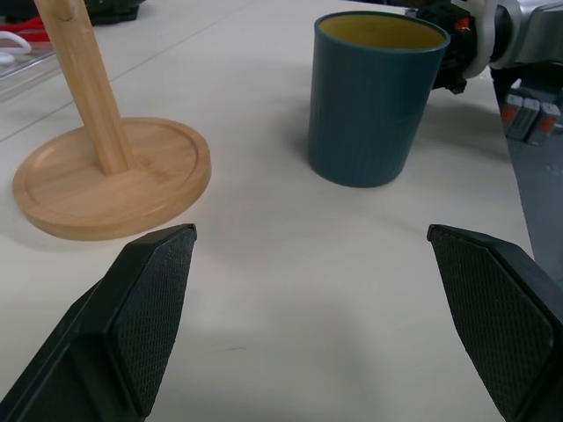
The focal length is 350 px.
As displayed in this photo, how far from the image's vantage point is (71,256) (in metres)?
0.19

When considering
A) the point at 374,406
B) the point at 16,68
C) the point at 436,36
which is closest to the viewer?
the point at 374,406

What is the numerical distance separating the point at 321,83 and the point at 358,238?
0.324 feet

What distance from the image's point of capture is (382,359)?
0.484 ft

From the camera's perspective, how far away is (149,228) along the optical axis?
0.699 ft

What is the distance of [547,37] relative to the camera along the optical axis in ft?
0.87

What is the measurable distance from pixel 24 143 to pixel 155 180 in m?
0.13

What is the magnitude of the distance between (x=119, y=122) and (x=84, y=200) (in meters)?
0.05

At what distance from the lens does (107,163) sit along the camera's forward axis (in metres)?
0.23

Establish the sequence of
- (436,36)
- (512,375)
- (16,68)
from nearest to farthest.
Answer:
(512,375), (436,36), (16,68)

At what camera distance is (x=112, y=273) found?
2.73 inches

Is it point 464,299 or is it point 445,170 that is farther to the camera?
point 445,170

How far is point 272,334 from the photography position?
0.16 meters

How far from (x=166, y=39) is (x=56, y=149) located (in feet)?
0.90

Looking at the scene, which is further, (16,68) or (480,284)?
(16,68)

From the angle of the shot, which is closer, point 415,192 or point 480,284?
point 480,284

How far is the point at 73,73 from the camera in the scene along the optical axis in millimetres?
191

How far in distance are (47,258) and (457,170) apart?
11.06 inches

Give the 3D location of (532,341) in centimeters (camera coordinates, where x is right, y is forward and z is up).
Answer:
(4.4, 6.1, -2.3)

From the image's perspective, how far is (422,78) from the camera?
20.2 cm

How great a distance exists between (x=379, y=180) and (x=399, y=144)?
0.092ft

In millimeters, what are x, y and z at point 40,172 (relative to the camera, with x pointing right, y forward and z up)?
(-163, 234, 27)

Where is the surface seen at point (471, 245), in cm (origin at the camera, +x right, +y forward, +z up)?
(4.4, 8.0, -0.8)
